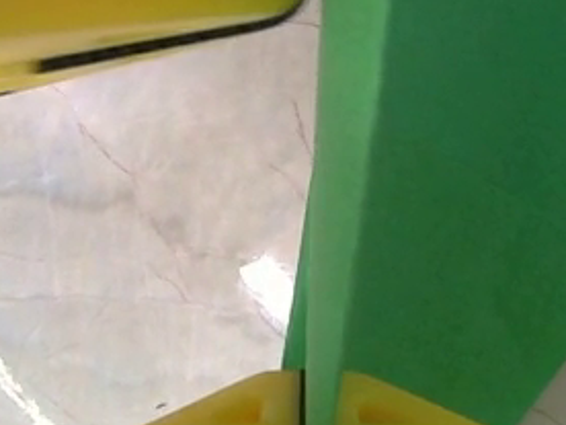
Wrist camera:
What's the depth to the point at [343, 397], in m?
around 0.086 meters

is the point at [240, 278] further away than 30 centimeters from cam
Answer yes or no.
no

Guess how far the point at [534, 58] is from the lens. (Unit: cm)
around 9.2 centimeters

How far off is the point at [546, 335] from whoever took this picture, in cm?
around 10.1 centimeters

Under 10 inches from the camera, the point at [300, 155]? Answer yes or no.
yes

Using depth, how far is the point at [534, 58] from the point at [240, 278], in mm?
around 56 millimeters

